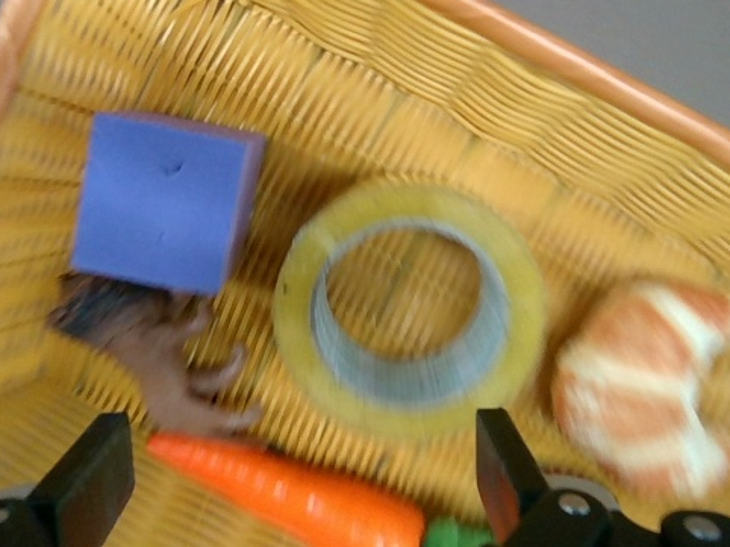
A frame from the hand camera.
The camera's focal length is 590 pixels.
Q1. Say right or left: which way should the croissant move to be centred horizontally in this photo?
A1. Left.

Q2. With the gripper held fixed, is a leftward move what the carrot needs to line up with it? (yes/no)
A2. No.

Q3. Seen in this image, does the purple cube at [165, 203] lie right or left of the gripper?
A3. Left.

Q4. Is the yellow basket at [23, 68] positioned on the right of my jaws? (yes/no)
A4. No.

Q5. which direction does the croissant need to be dragged to reach the tape, right or left?
A5. Left.

Q6. To get the purple cube at [165, 203] onto the tape, is the required image direction down or up?
A6. Down.

